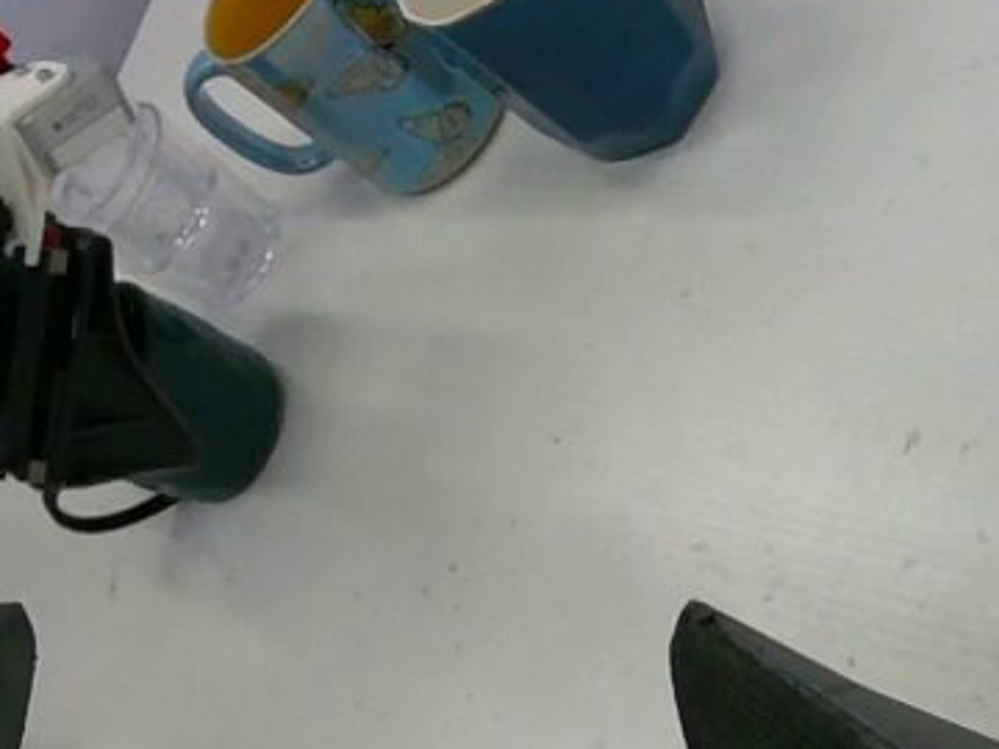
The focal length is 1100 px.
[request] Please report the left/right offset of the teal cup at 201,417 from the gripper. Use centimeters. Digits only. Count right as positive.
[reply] -6.8
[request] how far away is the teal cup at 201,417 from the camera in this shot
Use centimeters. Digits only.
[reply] 49.3
